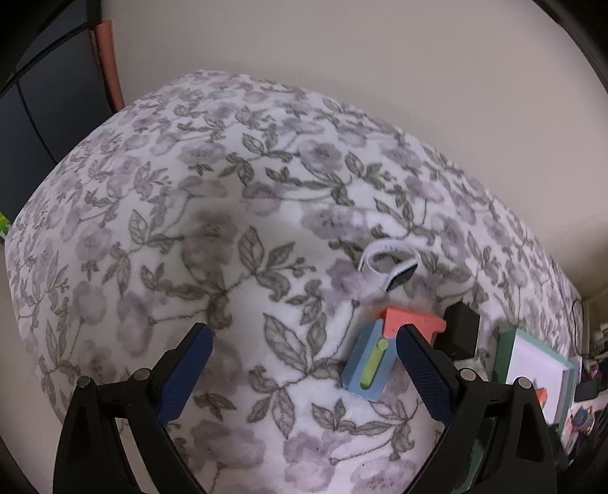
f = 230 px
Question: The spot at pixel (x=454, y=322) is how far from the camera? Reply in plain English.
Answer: Roughly 188 mm.

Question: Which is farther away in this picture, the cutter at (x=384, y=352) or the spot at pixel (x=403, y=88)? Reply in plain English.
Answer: The spot at pixel (x=403, y=88) is the more distant one.

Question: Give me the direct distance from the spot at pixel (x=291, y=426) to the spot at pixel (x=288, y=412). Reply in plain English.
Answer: Around 14 mm, point to point.

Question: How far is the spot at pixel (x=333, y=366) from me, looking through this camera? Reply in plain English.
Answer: It's 187 mm away.

